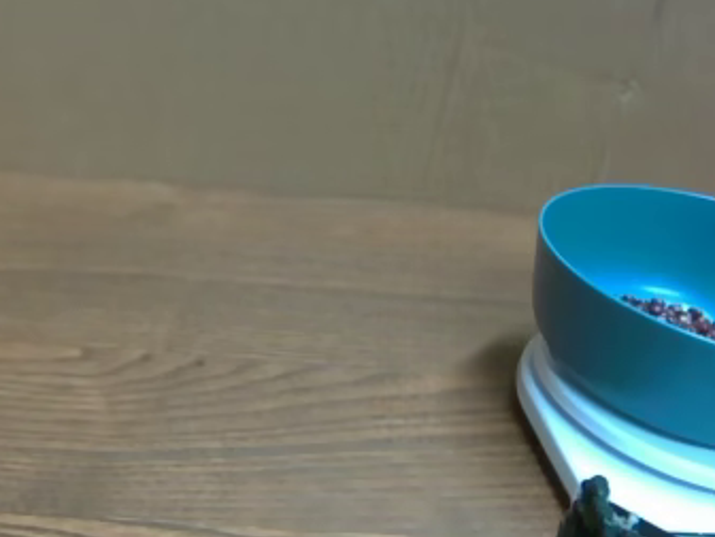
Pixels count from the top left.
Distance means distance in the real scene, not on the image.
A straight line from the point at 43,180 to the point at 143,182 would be 86 mm long.
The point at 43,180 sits 564 mm from the camera.
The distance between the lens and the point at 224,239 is 517 mm.
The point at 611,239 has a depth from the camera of 431 mm.
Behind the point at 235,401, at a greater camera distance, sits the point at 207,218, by 185 mm.
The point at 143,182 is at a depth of 590 mm.
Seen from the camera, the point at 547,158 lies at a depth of 635 mm.
